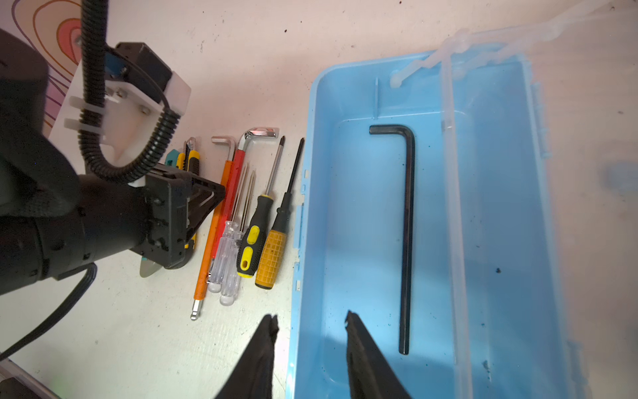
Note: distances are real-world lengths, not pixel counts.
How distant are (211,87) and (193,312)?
0.942ft

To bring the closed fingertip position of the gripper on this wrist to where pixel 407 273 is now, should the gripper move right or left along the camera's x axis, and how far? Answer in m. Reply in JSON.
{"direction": "right", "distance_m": 0.093}

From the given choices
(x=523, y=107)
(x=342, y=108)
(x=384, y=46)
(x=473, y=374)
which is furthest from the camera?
(x=384, y=46)

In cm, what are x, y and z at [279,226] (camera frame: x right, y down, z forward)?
(-2.9, 2.8, 23.9)

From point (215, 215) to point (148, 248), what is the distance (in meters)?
0.095

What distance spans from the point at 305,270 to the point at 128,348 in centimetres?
27.6

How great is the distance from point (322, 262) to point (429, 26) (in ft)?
0.909

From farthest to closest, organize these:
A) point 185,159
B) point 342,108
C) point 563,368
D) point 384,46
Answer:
point 185,159 → point 384,46 → point 342,108 → point 563,368

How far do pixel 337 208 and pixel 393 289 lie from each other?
0.089m

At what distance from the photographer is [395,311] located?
203 millimetres

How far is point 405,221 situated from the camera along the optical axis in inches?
8.36

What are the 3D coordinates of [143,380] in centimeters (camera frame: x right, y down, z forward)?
(-19.2, 20.0, 26.1)

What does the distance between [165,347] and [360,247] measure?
25.3 cm

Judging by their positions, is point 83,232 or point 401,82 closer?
point 83,232

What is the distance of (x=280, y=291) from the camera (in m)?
0.238

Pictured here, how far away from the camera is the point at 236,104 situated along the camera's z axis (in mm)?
313

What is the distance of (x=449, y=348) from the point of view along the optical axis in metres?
0.186

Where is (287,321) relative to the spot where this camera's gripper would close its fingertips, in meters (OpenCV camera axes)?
(-0.018, 0.067, 0.134)

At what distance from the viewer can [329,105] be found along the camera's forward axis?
217 millimetres

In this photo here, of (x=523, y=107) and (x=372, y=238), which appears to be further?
(x=372, y=238)

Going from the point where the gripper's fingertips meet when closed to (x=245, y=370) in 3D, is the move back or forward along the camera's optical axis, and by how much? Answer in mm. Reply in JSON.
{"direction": "back", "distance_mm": 30}

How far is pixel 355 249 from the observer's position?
0.223m

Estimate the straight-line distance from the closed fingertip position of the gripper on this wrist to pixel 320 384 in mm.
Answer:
141

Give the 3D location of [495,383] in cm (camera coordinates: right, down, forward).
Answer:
(14.7, 13.4, 17.2)

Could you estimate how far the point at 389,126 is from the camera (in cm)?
23.5

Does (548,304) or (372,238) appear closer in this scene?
(548,304)

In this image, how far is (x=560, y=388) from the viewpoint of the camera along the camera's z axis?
11.9 centimetres
